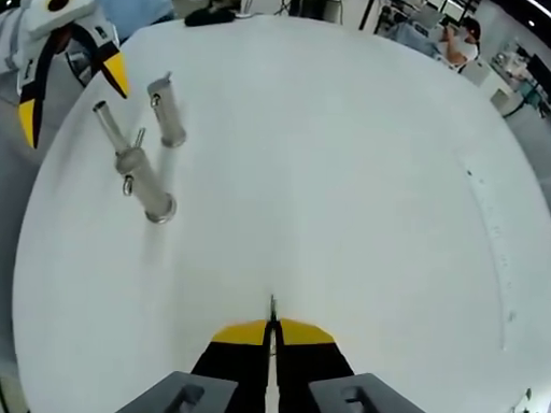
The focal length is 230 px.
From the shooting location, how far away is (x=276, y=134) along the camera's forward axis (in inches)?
8.42

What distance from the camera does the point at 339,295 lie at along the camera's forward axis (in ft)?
0.504

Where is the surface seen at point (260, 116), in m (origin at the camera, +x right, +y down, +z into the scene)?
(-0.014, -0.094, 0.224)

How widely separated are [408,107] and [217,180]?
30.4 centimetres

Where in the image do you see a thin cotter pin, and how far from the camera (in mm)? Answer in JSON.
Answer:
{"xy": [272, 307], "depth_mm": 143}

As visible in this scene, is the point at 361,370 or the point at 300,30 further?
the point at 300,30

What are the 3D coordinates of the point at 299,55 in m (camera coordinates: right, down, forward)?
(0.040, -0.243, 0.306)

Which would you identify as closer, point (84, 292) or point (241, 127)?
point (84, 292)

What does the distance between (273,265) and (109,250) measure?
13.3 cm

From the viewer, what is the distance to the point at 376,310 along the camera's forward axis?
0.495 feet

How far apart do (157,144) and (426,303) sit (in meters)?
0.291

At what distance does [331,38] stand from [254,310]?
0.502 metres

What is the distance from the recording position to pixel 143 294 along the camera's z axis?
0.444ft

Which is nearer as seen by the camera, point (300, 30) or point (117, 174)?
point (117, 174)

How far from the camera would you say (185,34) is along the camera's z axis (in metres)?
0.325

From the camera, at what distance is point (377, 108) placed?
0.264 metres

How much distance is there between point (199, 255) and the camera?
6.09 inches

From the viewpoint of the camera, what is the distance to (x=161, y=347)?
0.120 metres
